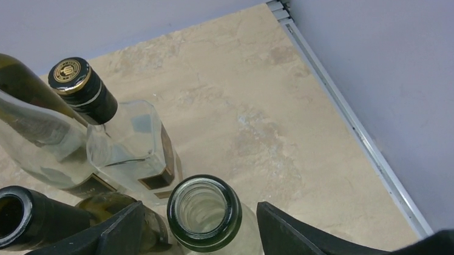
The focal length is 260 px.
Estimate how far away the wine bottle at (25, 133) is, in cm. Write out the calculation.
Actual size ~ 6.2 cm
Opposite edges: (12, 159), (40, 107)
Size in the image = sqrt((40 - 12)**2 + (159 - 107)**2) = 59 px
Distance from the camera = focal length * actual size / size in the image = 260 * 6.2 / 59 = 27.3 cm
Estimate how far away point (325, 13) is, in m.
0.480
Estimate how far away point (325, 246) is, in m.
0.076
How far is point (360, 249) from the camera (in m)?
0.073
